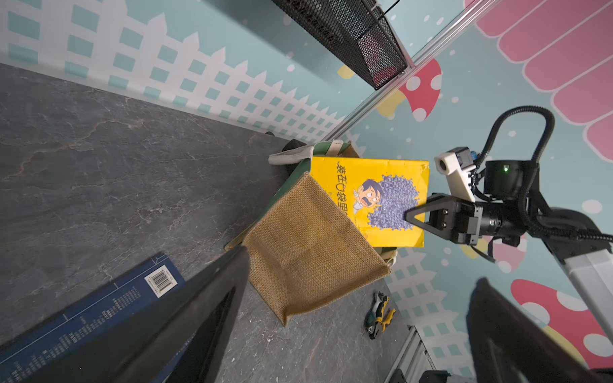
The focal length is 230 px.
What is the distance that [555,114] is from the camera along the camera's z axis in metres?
0.604

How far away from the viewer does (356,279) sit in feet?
1.118

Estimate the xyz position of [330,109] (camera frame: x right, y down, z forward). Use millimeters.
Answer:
(87, -283, 826)

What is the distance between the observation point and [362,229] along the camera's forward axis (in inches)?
14.57

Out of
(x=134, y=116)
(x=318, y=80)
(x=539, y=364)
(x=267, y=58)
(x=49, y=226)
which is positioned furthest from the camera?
(x=318, y=80)

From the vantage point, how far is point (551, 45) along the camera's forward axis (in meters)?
0.597

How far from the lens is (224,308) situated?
8.4 cm

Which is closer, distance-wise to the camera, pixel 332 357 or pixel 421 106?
pixel 332 357

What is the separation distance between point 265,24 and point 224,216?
39.4 cm

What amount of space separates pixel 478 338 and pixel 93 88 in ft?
1.928

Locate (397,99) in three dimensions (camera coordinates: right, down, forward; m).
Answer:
(0.325, -0.308, 0.800)

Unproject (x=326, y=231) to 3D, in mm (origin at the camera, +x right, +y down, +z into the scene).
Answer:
(29, 55, 334)

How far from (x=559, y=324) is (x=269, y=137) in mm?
948

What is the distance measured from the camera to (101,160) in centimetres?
33.9

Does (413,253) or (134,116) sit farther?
(413,253)

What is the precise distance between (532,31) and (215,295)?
0.951 metres

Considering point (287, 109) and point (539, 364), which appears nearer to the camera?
point (539, 364)

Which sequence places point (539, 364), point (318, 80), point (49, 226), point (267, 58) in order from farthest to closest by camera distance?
point (318, 80), point (267, 58), point (49, 226), point (539, 364)

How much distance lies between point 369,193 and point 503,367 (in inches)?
11.78

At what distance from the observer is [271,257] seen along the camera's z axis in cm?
37.6

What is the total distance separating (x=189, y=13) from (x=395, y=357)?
2.951 feet

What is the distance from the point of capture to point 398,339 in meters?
0.705

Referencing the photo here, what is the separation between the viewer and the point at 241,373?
0.348 meters
